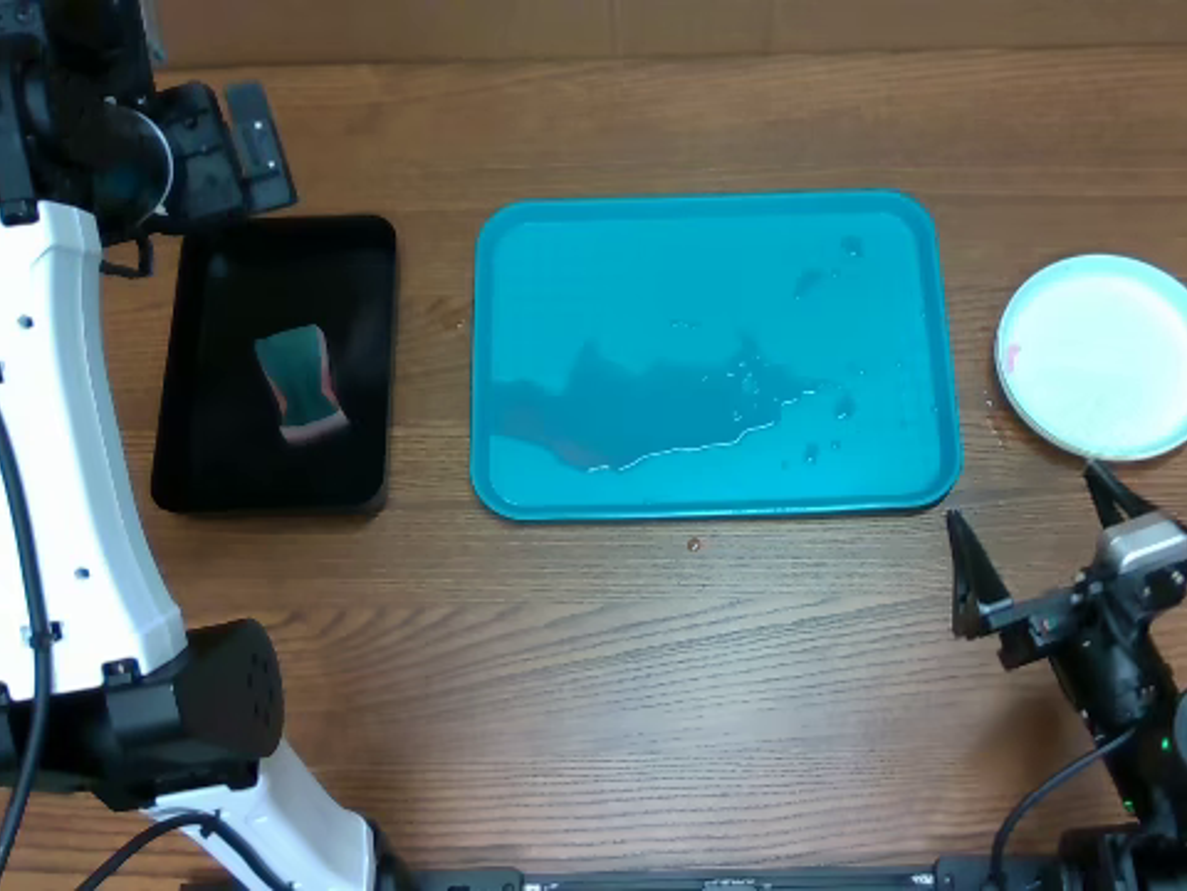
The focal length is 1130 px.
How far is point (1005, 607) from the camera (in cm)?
66.0
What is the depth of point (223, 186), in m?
0.58
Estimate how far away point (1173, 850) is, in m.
0.62
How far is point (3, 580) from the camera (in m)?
0.41
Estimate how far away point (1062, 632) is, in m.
0.65
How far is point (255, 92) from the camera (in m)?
0.60
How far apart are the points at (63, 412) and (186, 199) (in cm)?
20.3
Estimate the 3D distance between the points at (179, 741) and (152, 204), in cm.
26.9
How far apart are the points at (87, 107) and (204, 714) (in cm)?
24.2
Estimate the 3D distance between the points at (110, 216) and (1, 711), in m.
0.24
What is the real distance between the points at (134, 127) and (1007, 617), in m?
0.53
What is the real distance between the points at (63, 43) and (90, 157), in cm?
7.0
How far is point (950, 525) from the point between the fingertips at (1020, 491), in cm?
5.1
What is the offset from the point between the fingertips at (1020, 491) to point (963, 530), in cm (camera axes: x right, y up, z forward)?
-4.2, -2.4, -2.2
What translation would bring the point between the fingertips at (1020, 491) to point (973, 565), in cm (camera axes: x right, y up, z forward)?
-4.2, -4.3, -4.2
